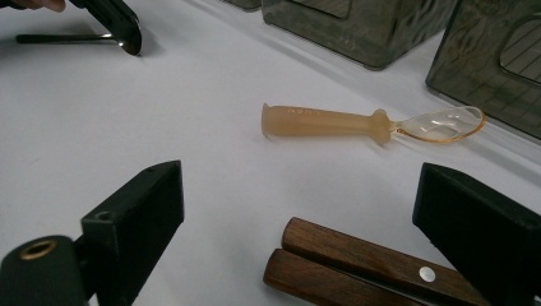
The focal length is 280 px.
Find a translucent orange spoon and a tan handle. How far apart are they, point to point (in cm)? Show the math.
Translucent orange spoon: pixel (444, 126), depth ≈ 17.2 cm
Tan handle: pixel (286, 120), depth ≈ 17.3 cm
Gap across the image ≈ 9.9 cm
Depth gap = 17.3 - 17.2 = 0.1 cm
Total distance = √(gap across the image² + depth gap²) = √(9.9² + 0.1²) = 9.9 cm
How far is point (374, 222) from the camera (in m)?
0.14
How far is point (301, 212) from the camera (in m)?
0.14
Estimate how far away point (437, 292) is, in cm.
10.8
